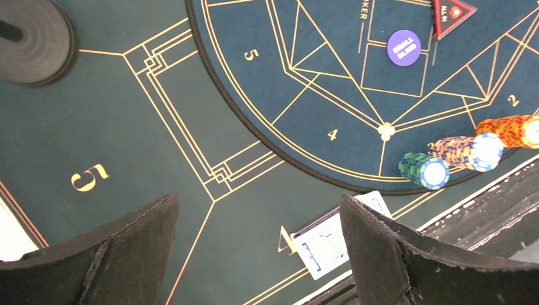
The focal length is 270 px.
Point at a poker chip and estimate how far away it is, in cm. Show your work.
Location: (423, 168)
Edge pixels: (419, 185), (428, 156)
Apparent span = √((428 − 419)² + (185 − 156)²) = 30 px
True span ≈ 3.8 cm
Depth = focal length × true span ÷ apparent span = 270 × 3.8 ÷ 30 = 34.2 cm
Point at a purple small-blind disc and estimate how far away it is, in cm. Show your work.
Location: (403, 44)
Edge pixels: (403, 30), (403, 66)
Apparent span = 66 − 30 = 36 px
True span ≈ 4.8 cm
Depth = focal length × true span ÷ apparent span = 270 × 4.8 ÷ 36 = 36.0 cm
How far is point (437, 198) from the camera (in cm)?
40.2
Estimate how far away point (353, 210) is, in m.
0.123
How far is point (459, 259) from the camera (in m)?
0.065
